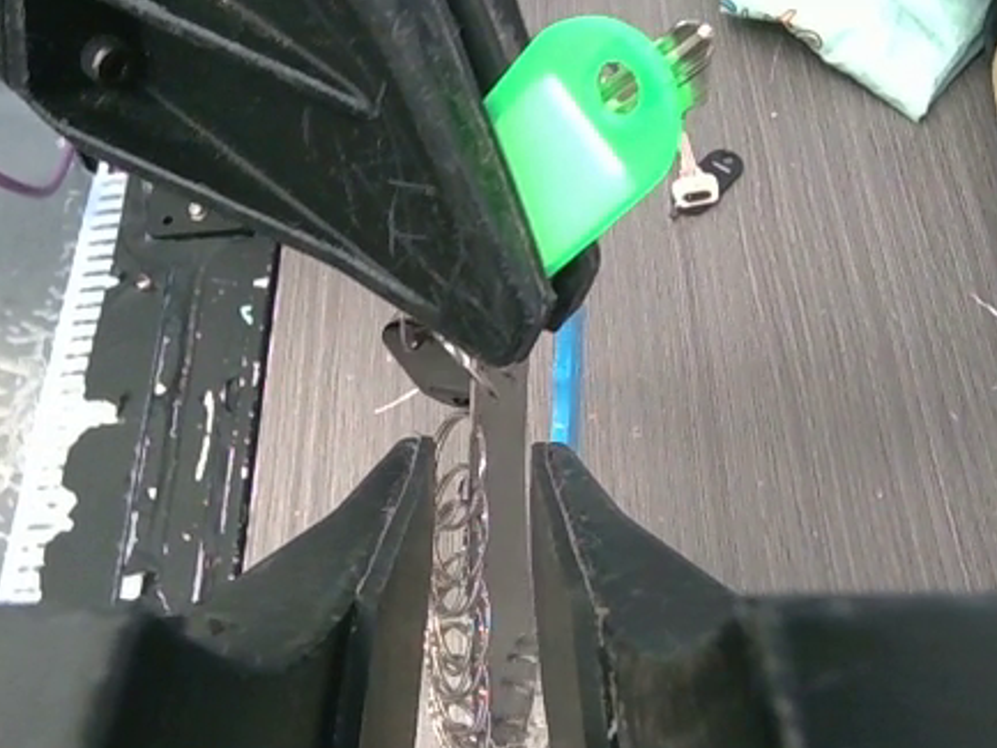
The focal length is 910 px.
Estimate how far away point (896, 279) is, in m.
0.458
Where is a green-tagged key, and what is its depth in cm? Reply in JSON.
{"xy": [595, 97], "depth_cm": 10.3}
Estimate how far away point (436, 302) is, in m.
0.122
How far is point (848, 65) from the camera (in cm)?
50.2
